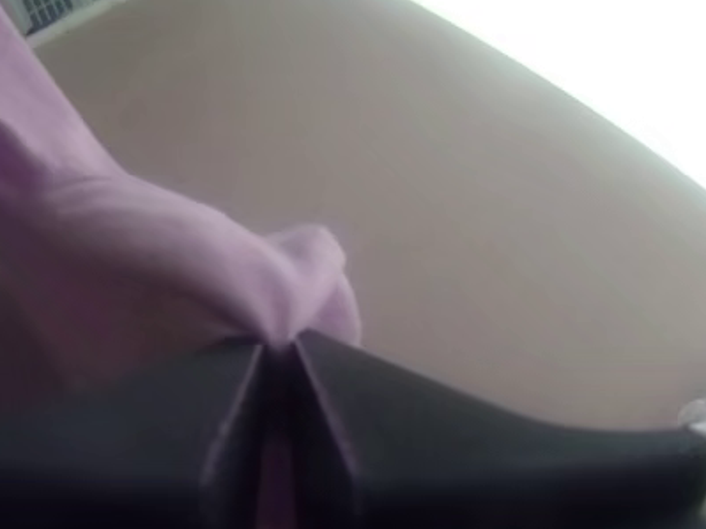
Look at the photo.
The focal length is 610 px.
Question: Relative to the camera, is point column 186, row 515 nearer than point column 538, row 337? Return a boolean.
Answer: True

Question: Relative to the camera, is point column 379, row 38 nearer than point column 547, row 388? Return a boolean.
Answer: False

Question: Relative to the camera, is point column 154, row 108 nearer than point column 600, row 87? Return a boolean.
Answer: True

Question: What's the depth of point column 538, row 289 in this frame, in cm? Round it. Answer in a sentence.
Answer: From the viewpoint of this photo, point column 538, row 289 is 52 centimetres away.

Question: dist point column 538, row 289 to point column 154, row 108, in cm? Round it. Answer in a sentence.
Answer: Between point column 538, row 289 and point column 154, row 108, the distance is 47 centimetres.

Question: Distance, point column 538, row 337 to point column 547, row 388, in cm? Round it. Answer in a sentence.
Answer: The estimated distance from point column 547, row 388 to point column 538, row 337 is 5 centimetres.

